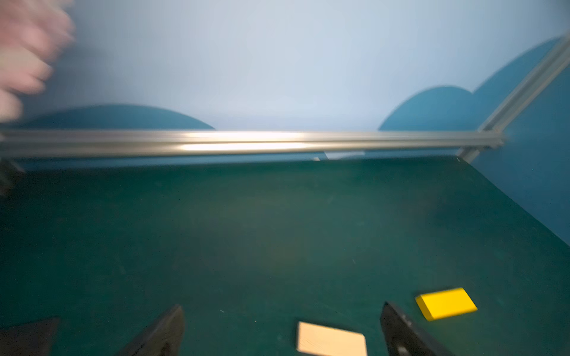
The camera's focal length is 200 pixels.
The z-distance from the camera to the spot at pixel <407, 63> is 42.2 cm.
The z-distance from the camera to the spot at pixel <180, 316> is 8.8 cm.
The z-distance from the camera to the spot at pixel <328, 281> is 30.3 cm.
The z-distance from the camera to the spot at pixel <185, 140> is 35.7 cm.
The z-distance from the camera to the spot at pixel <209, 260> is 29.6 cm.
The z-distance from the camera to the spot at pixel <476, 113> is 57.9 cm.
